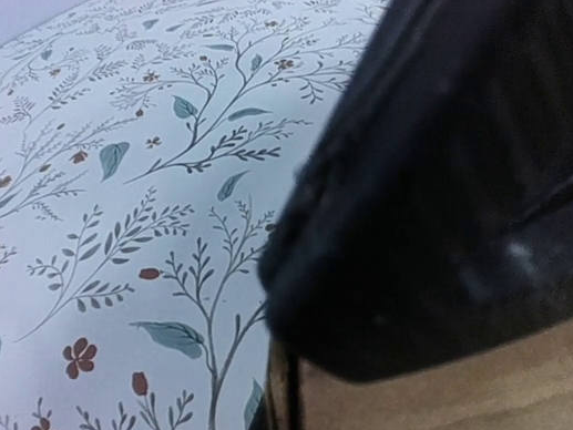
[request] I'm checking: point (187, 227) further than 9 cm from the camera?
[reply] yes
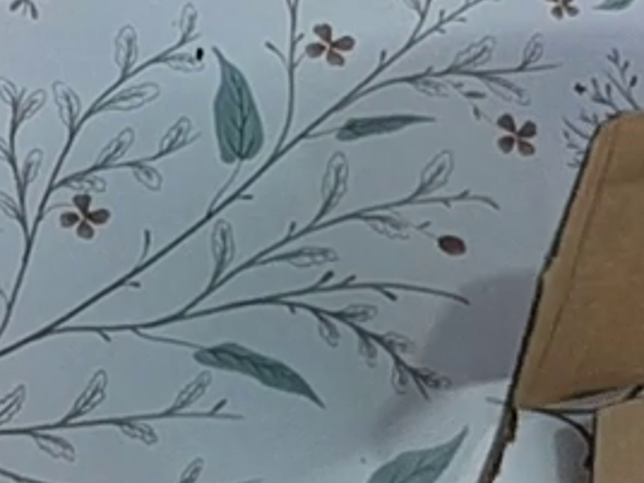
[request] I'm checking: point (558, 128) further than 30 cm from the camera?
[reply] no
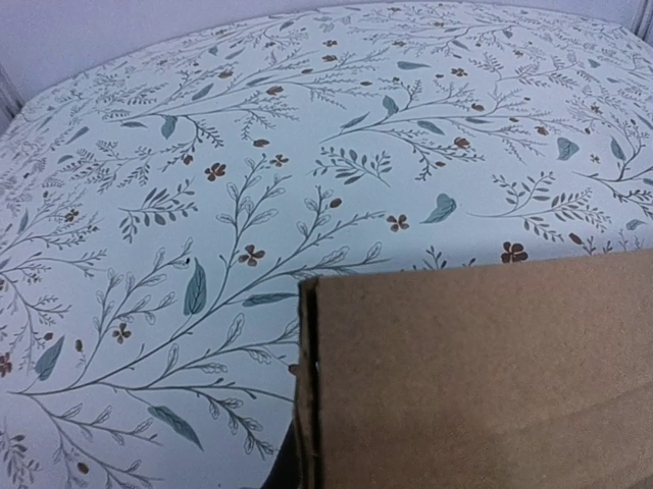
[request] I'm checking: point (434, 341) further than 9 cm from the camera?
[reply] no
